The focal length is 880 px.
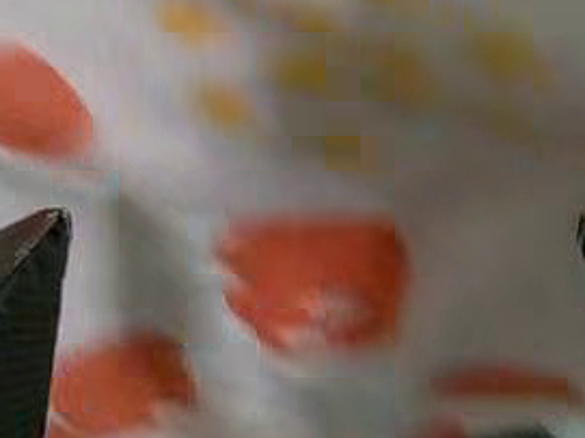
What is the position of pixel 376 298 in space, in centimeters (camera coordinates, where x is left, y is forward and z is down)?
(-1.4, 15.0, 1.3)

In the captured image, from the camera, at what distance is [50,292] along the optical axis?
0.336 ft

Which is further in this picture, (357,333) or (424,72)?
(357,333)

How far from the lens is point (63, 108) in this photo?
0.13 m

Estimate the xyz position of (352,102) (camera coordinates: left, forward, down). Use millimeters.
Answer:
(-8, 116, -16)

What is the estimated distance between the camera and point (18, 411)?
87 millimetres

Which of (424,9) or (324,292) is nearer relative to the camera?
(424,9)

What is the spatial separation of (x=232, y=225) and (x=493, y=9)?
0.208 ft

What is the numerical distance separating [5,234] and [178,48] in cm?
3.6

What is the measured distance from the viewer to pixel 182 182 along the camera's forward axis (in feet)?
0.46

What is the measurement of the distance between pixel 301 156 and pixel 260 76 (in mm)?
16

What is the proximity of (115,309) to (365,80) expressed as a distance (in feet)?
0.26

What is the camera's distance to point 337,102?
11.7cm

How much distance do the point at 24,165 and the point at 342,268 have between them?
0.06 metres

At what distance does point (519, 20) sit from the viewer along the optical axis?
3.88 inches

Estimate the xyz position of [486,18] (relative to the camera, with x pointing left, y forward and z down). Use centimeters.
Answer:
(-2.2, 9.9, -2.3)

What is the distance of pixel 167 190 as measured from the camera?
0.463 feet

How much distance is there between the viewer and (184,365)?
180 mm

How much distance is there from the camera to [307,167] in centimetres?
13.1
